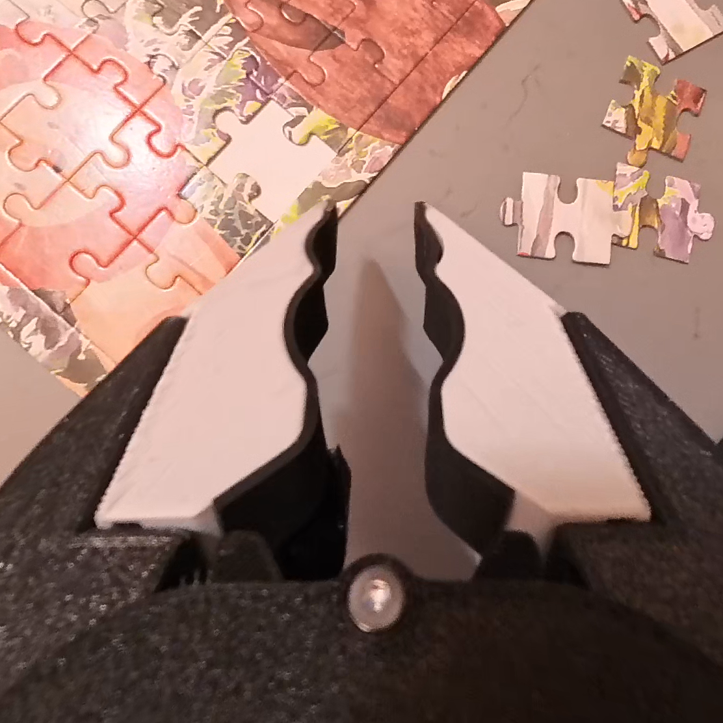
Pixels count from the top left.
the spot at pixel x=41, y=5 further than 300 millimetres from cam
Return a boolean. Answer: false
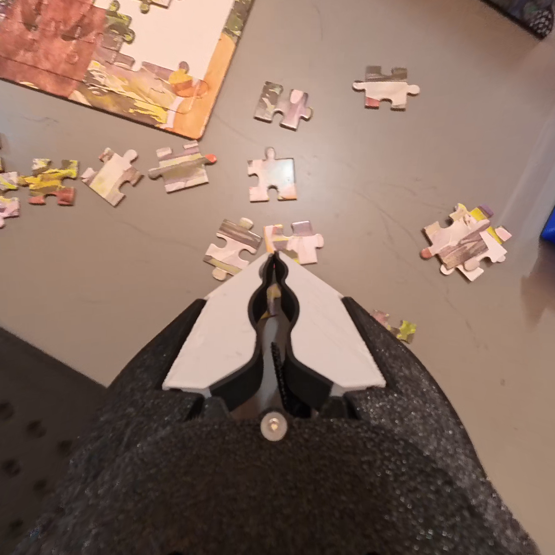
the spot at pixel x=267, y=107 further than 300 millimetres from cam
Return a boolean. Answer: false
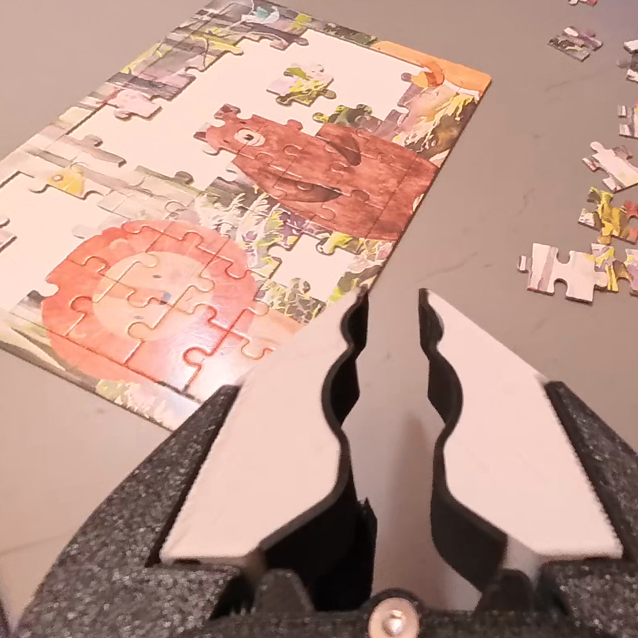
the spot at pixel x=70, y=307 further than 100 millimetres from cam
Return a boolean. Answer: true
